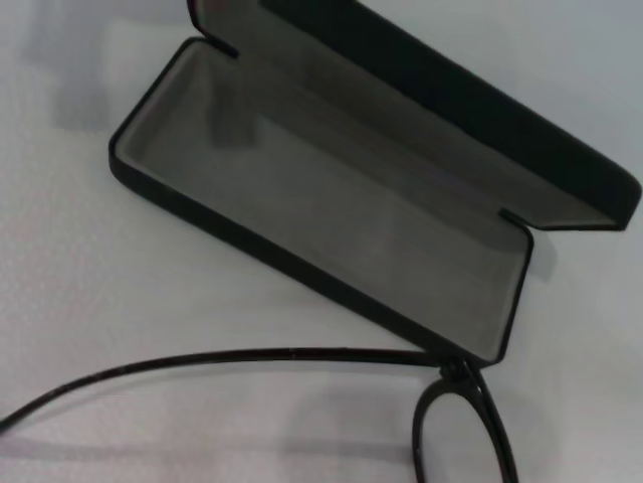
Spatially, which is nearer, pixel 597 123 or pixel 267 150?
pixel 267 150

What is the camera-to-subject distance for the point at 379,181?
272mm

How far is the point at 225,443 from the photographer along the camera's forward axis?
21.7 centimetres

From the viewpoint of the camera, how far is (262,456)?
220 mm

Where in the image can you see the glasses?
(252,356)

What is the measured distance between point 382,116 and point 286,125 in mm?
45

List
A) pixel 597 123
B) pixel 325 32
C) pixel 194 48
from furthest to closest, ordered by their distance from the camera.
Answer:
pixel 597 123 → pixel 194 48 → pixel 325 32

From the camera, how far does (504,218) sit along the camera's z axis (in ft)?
0.95

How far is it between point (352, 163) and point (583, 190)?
100mm

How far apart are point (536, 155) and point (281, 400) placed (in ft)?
0.42

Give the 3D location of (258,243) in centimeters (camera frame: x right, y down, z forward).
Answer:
(-2.8, 0.0, 24.3)

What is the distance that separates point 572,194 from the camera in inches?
8.22

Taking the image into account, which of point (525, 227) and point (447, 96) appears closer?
point (447, 96)

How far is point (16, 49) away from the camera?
0.24 meters

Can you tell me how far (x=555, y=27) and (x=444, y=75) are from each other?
207 millimetres

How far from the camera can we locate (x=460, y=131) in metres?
0.21

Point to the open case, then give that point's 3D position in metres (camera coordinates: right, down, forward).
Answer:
(332, 231), at (0.002, -0.005, 0.254)

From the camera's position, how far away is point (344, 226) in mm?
257

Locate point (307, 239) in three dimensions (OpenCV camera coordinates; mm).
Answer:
(-8, -1, 248)
